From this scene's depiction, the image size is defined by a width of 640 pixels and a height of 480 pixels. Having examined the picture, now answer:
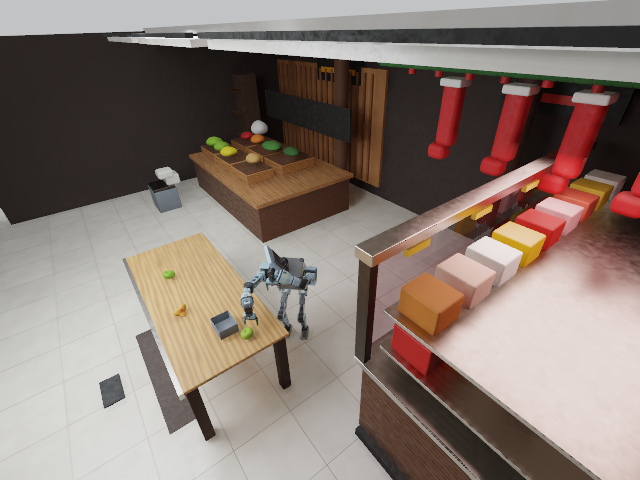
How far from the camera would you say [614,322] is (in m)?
2.090

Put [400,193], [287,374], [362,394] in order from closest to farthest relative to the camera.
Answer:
[362,394] → [287,374] → [400,193]

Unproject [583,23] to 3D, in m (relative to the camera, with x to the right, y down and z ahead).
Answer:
(1.103, -0.906, 1.382)

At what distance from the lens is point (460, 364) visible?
1.867 metres

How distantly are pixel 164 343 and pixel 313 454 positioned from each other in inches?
65.59

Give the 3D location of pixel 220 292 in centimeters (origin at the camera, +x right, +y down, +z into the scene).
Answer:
(-107.1, 56.5, 355.3)

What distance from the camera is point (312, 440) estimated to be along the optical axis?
3.038 meters

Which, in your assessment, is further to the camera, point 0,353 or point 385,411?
point 0,353

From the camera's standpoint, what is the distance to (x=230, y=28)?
3.797 meters

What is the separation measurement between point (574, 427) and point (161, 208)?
280.04 inches

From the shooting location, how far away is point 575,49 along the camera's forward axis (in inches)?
32.98

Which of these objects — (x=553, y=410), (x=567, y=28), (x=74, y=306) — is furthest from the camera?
(x=74, y=306)

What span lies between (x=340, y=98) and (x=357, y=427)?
5.491 metres

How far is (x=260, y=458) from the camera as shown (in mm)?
2924

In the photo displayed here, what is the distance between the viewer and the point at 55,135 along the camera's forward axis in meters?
6.482

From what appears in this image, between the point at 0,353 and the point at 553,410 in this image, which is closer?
the point at 553,410

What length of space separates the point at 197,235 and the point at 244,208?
1547mm

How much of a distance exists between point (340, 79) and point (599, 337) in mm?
5600

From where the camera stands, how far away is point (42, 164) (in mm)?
6551

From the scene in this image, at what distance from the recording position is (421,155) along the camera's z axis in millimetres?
5977

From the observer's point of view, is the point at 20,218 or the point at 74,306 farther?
the point at 20,218

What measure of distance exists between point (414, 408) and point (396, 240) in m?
1.161

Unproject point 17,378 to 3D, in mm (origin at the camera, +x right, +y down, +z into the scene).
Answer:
(-3368, 1542, 3676)
